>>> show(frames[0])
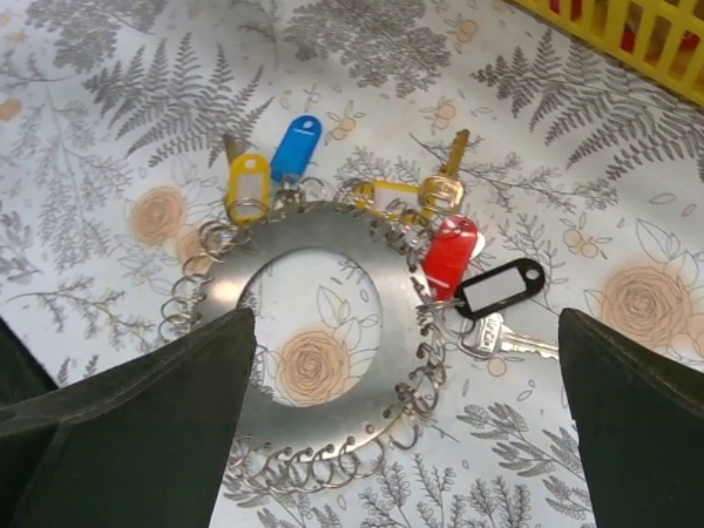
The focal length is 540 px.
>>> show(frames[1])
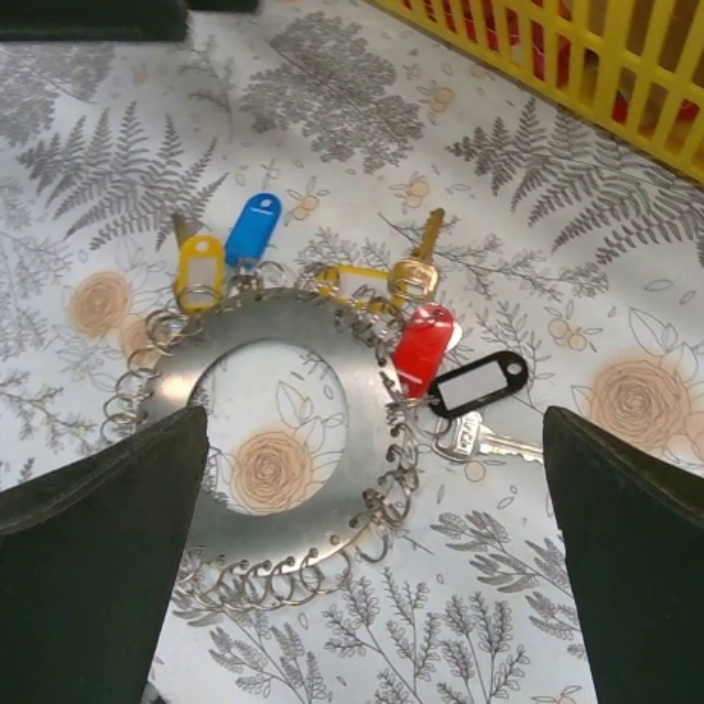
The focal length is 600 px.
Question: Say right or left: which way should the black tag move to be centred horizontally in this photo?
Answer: Left.

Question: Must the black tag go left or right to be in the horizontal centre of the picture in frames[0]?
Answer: Left.

